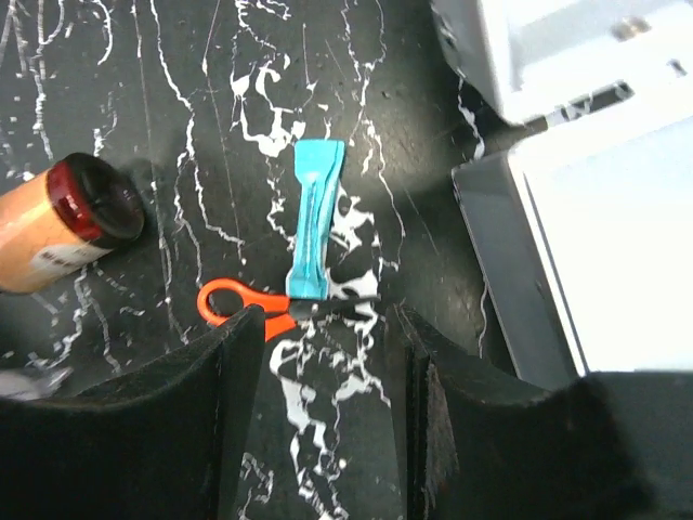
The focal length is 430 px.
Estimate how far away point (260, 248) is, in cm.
21.2
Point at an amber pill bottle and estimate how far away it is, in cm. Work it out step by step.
Pixel: (80, 210)
Endpoints: (34, 176), (81, 266)
Apparent span = sqrt((81 - 34)^2 + (266 - 176)^2) = 102 px
True span: about 4.2 cm
Distance from the camera = focal length * true span / apparent span = 430 * 4.2 / 102 = 17.7 cm
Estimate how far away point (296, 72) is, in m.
0.195
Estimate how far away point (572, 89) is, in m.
0.073
